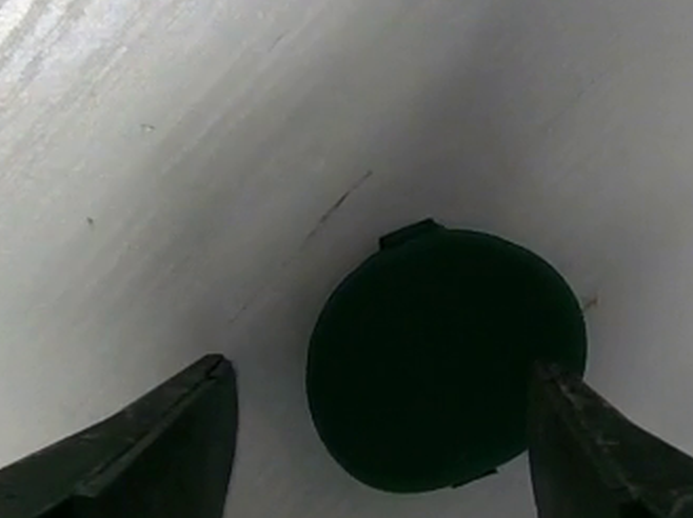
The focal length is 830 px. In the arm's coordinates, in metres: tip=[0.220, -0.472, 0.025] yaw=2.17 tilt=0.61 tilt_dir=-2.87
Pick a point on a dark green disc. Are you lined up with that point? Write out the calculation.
Dark green disc: pixel (445, 361)
Where the gripper would land if it went straight down: (378, 372)
Offset right in the picture ~ 0.013 m
Offset up in the picture ~ 0.001 m
Picture right, in the arm's axes = (cos(yaw), sin(yaw)) = (cos(2.17), sin(2.17)) = (-0.564, 0.826)
Picture up, in the arm's axes = (-sin(yaw), cos(yaw)) = (-0.826, -0.564)
Move = offset right * picture right + offset up * picture up = 0.013 * (-0.564, 0.826) + 0.001 * (-0.826, -0.564) = (-0.008, 0.010) m
New position = tip + move = (0.220, -0.472) + (-0.008, 0.010) = (0.212, -0.462) m
Length of the move = sqrt((-0.008)**2 + 0.010**2) = 0.013 m
Lined up (within 0.02 m)? 0.013 < 0.02, so yes
